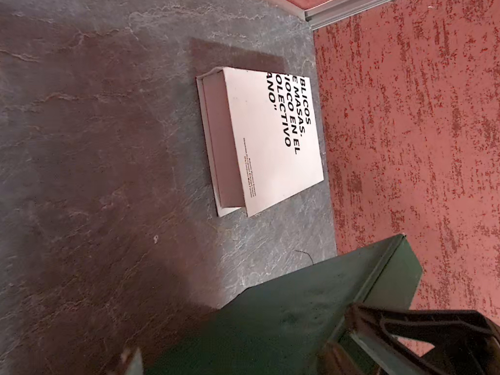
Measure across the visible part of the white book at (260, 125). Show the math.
True size ≈ 15.3 cm
Edges: (252, 71), (272, 204)
Size in the image = √((272 − 252)² + (204 − 71)²) = 134 px
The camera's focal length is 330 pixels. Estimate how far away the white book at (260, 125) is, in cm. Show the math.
Distance = focal length × true size / size in the image = 330 × 15.3 / 134 = 37.7 cm
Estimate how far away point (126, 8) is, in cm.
31.0
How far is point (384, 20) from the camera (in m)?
0.63
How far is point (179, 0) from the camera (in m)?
0.37
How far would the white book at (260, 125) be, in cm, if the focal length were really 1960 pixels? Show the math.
Distance = focal length × true size / size in the image = 1960 × 15.3 / 134 = 223.8 cm
